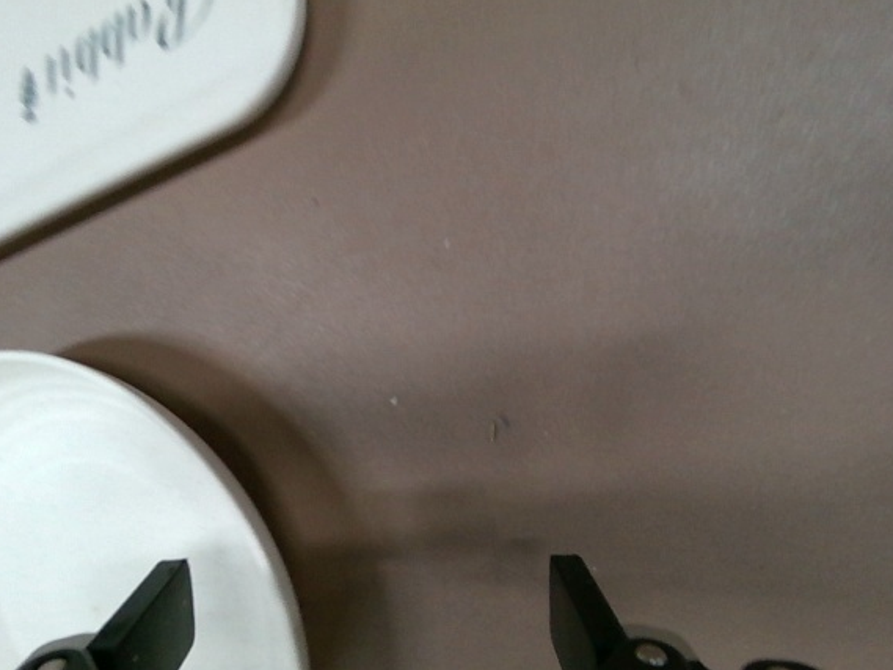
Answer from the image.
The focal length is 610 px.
Input: What distance along the pointing axis separates the jaws from the plate seen at [63, 549]?
Options: 21 mm | 29 mm | 57 mm | 41 mm
Output: 57 mm
Input: In the left-right direction, how far is the plate seen at [63, 549] from the fingers?
Options: left 117 mm | right 117 mm
Output: left 117 mm
